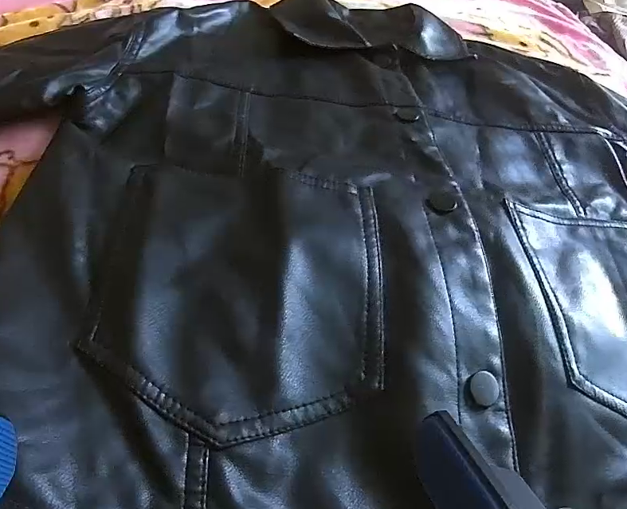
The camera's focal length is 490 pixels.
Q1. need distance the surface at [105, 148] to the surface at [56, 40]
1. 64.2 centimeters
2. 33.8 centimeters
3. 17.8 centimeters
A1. 3.

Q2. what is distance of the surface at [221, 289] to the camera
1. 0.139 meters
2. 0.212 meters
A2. 2.

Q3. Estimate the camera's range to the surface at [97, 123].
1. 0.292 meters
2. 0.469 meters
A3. 1.

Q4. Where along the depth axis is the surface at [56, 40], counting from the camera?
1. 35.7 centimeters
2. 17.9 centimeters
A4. 1.

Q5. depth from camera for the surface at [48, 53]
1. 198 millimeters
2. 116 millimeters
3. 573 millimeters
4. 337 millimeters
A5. 4.

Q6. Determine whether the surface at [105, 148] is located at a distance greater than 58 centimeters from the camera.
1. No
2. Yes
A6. 1.

